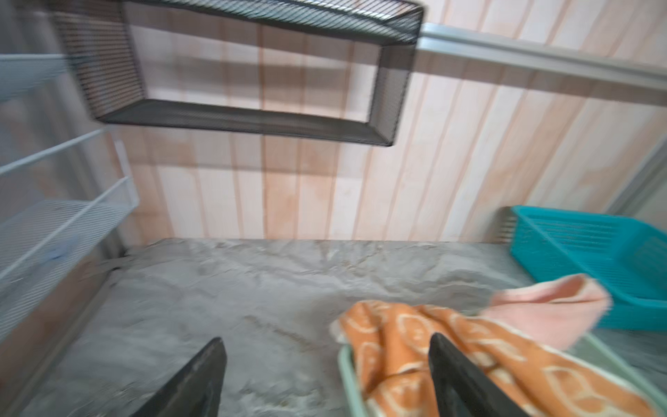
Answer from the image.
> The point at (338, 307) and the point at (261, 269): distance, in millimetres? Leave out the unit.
160
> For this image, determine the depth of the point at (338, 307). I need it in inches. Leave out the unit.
15.7
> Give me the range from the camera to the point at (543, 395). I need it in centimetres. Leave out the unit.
19.6
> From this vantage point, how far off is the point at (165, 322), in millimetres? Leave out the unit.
343
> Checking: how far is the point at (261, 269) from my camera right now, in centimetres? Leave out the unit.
44.6
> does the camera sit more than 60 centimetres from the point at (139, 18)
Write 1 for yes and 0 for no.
0
